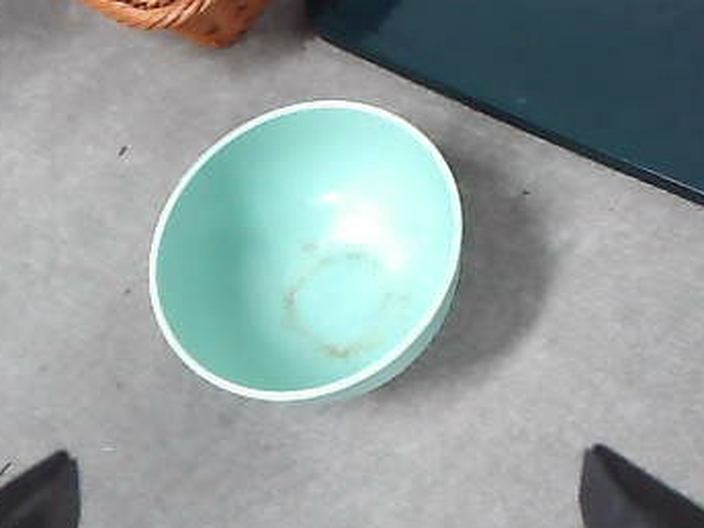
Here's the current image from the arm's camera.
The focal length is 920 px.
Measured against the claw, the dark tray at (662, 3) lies right.
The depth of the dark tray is 392 mm.
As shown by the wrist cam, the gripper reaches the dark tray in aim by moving up.
